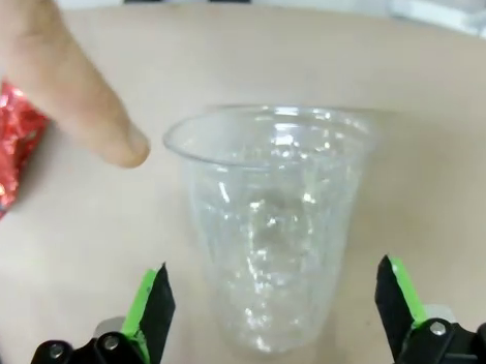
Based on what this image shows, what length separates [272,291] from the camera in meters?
0.223

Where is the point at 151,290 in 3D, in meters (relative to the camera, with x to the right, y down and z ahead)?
(-0.031, 0.037, 0.123)

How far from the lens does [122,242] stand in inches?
9.33

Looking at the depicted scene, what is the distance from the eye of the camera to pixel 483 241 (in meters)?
0.196

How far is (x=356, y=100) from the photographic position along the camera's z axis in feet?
0.630

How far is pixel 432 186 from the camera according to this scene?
19.5cm

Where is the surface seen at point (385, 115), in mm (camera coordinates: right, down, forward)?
(76, -36, 191)

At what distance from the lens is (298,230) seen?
20.7 cm

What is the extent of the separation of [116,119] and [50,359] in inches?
2.78

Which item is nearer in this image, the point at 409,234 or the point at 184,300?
the point at 409,234

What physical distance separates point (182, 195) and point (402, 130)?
5.14 inches

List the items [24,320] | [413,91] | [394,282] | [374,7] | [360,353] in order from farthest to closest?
[374,7] → [24,320] → [360,353] → [413,91] → [394,282]

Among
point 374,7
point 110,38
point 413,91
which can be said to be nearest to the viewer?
point 413,91

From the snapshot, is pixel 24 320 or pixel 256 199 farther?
pixel 24 320

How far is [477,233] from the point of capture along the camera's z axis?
0.196m

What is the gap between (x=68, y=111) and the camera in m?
0.091

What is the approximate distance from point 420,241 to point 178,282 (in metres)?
0.152

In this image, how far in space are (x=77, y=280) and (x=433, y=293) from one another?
0.243 metres

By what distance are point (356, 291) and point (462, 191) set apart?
88 mm

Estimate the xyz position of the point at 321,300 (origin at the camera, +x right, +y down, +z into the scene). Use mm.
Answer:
(48, 73, 221)

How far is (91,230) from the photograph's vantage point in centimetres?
24.0

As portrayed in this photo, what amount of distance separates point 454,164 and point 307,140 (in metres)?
0.086
